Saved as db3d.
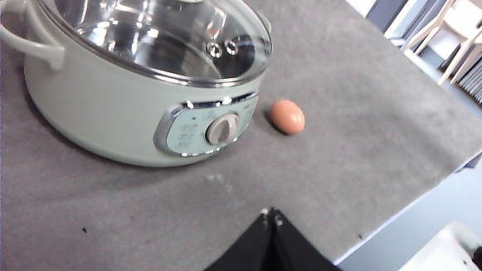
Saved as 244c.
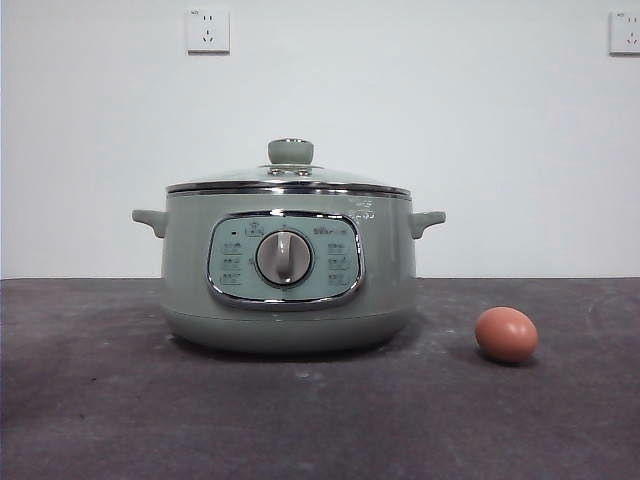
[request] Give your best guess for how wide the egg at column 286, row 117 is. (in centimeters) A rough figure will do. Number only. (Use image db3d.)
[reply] 6
